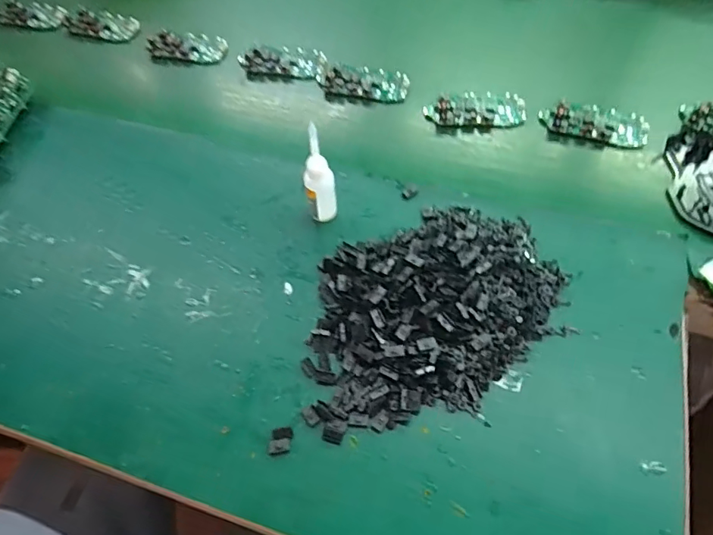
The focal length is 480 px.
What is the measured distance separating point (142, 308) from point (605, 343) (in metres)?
0.36

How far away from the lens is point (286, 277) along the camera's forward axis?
39.4 centimetres

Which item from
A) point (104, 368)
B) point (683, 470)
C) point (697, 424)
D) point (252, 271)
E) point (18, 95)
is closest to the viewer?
point (683, 470)

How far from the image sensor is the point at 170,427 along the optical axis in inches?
13.08

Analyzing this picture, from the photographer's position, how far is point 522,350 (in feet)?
1.16

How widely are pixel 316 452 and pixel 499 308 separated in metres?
0.17

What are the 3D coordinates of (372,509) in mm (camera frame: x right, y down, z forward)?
(10, 155, 307)

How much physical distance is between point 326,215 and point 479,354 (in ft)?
0.56

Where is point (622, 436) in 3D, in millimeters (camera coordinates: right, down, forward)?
(174, 111, 318)

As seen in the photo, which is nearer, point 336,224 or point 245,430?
point 245,430

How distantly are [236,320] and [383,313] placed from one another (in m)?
0.12

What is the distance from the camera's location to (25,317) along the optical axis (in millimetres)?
393

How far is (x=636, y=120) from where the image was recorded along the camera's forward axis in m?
0.47

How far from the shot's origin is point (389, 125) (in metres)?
0.50

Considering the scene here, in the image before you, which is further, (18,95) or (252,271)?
(18,95)

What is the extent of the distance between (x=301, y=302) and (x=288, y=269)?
0.03 metres

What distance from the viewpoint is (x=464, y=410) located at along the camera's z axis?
33.2cm

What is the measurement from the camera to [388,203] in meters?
0.43

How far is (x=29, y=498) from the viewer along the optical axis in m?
0.43

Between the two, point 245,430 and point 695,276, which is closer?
point 245,430

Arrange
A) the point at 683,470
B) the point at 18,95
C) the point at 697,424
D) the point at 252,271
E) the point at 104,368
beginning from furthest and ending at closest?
the point at 697,424, the point at 18,95, the point at 252,271, the point at 104,368, the point at 683,470

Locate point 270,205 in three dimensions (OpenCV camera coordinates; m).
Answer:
(-0.078, -0.056, 0.433)

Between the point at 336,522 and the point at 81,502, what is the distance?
280mm
